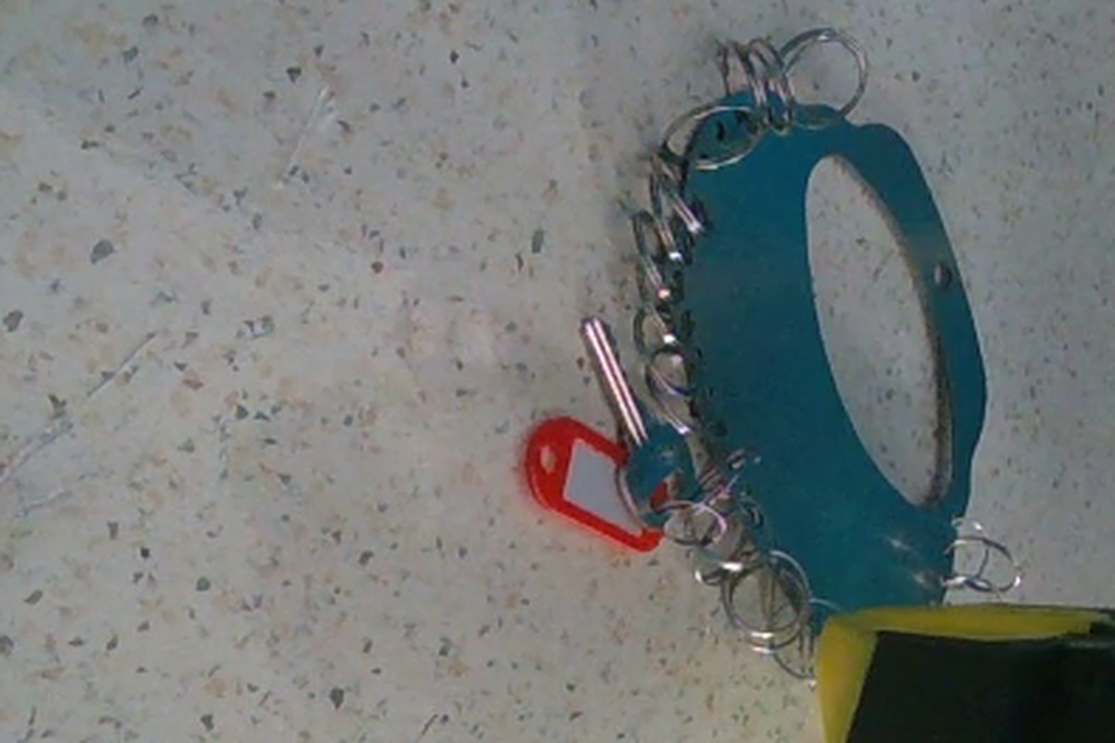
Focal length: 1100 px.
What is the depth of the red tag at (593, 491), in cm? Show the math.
Physical size ~ 2.1 cm
Endpoints: (578, 523), (618, 442)
Apparent size = sqrt((618 - 578)**2 + (523 - 442)**2) = 90 px
Depth = focal length * physical size / apparent size = 1100 * 2.1 / 90 = 25.7 cm
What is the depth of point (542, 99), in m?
0.233
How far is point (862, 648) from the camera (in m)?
0.259
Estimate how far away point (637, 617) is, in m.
0.270
